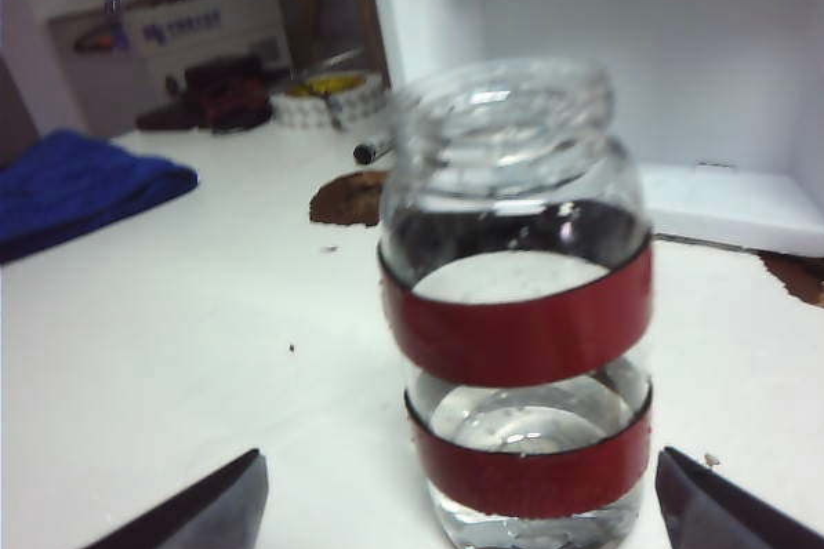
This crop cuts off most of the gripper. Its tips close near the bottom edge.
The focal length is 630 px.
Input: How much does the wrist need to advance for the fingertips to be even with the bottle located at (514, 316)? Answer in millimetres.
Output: 44 millimetres.
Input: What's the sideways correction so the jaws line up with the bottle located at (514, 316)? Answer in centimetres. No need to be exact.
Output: 2 centimetres to the right.
